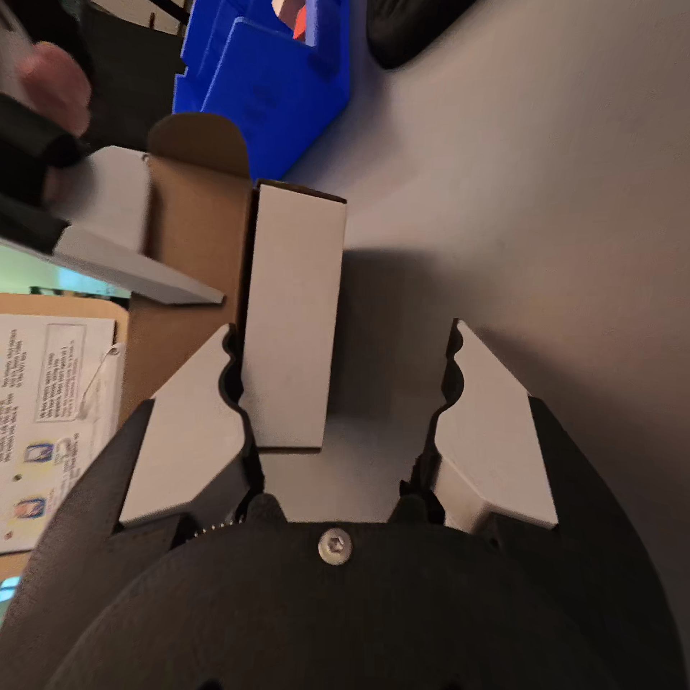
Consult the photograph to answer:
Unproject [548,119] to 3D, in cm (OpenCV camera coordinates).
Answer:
(9.6, -10.6, 13.6)

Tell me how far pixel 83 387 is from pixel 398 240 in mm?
442

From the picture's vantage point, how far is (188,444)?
7.3 centimetres

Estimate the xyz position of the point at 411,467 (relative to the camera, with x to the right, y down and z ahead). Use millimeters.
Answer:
(41, 75, 178)

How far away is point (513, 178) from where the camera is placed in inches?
5.75

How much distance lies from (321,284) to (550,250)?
11.0 centimetres

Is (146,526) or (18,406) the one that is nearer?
(146,526)

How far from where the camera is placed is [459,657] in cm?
3.9

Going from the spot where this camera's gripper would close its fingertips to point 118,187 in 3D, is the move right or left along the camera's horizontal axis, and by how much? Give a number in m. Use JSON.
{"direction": "left", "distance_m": 0.100}

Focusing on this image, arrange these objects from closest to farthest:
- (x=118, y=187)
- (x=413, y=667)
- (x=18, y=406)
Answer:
(x=413, y=667) → (x=118, y=187) → (x=18, y=406)

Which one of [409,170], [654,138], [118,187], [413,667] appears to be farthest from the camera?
[409,170]

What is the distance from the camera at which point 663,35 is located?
108 mm

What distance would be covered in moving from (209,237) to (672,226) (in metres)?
0.194

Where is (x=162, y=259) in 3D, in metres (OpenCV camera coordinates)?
(-0.091, -0.043, 0.145)

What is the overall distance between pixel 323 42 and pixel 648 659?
33.0cm

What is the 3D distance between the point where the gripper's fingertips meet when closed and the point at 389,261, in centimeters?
7.8

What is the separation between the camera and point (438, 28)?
0.608ft

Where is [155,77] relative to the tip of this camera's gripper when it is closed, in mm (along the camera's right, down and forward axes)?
(-540, -746, 672)

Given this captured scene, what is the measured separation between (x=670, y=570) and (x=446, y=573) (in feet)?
0.365

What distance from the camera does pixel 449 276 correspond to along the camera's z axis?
0.169 metres

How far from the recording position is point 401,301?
19.5 centimetres

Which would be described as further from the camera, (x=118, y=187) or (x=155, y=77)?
(x=155, y=77)

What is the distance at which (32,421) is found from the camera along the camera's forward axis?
0.361 m

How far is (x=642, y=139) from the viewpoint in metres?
0.111

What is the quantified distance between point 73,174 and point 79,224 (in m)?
0.021

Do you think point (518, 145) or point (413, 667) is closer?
point (413, 667)

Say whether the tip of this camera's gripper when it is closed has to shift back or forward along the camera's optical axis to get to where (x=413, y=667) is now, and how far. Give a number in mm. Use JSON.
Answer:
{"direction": "back", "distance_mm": 115}
